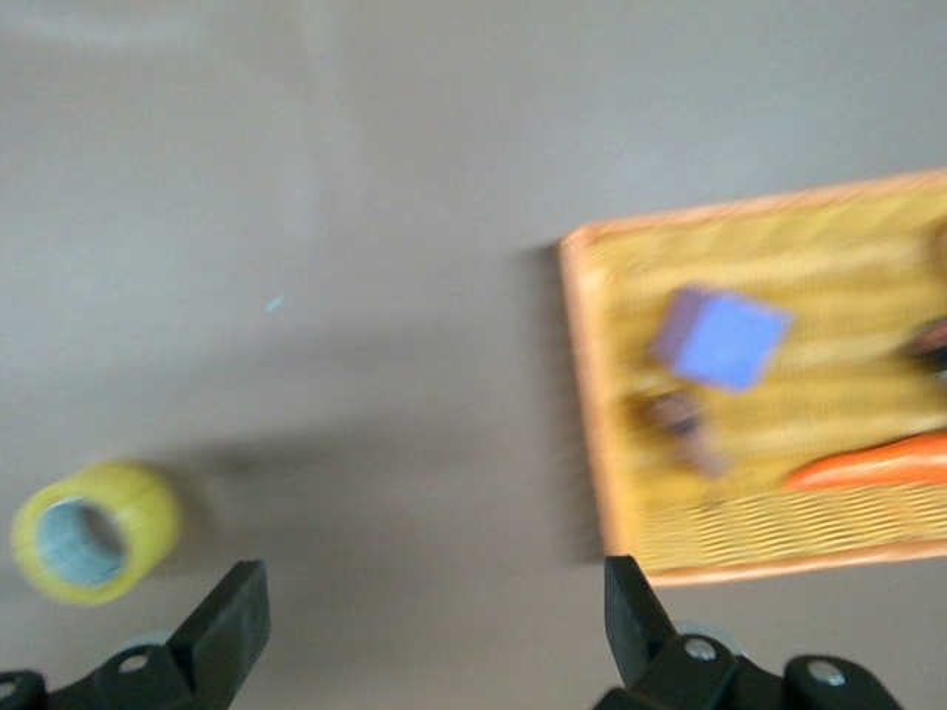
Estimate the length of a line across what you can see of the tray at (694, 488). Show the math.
Physical span ≈ 28.1 cm
Edge pixels: (751, 201), (802, 567)
Span in the image = √((802 - 751)² + (567 - 201)²) = 370 px
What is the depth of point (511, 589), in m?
0.52
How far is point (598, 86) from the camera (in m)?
0.45
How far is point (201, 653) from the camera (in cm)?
11.4
